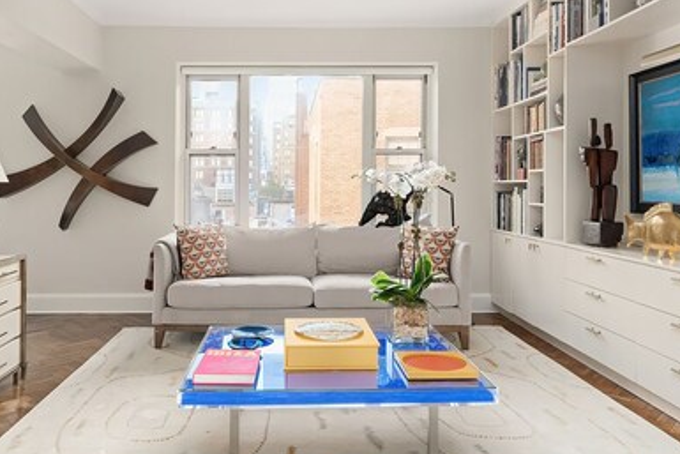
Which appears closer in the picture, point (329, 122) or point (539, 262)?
point (539, 262)

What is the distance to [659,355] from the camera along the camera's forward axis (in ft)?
10.1

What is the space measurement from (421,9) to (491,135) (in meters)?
1.32

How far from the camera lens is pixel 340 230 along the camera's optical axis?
481 centimetres

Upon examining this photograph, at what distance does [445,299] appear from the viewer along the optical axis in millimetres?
4165

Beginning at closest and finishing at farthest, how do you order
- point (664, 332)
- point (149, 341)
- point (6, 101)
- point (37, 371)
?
point (664, 332) → point (37, 371) → point (149, 341) → point (6, 101)

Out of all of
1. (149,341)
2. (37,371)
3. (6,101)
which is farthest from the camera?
(6,101)

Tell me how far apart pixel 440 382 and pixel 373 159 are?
3.59 meters

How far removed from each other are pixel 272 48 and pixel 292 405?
3971 mm

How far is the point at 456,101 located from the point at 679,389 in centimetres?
320

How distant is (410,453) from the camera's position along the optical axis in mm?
2541

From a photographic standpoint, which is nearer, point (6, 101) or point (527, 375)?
point (527, 375)

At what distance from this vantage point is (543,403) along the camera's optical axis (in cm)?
318

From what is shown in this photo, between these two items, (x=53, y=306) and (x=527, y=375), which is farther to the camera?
(x=53, y=306)

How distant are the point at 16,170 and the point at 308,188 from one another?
8.50 ft

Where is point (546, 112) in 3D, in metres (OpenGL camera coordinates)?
(1.46, 0.82, -4.42)

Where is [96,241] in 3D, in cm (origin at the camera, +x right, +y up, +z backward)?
(-216, -12, -533)

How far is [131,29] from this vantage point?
5280 millimetres

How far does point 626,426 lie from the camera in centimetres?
289

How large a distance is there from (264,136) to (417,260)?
10.4ft

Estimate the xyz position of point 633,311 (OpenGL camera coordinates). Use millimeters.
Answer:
(1511, -434, -3296)

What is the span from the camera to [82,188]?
5.25 meters

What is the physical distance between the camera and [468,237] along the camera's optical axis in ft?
18.1
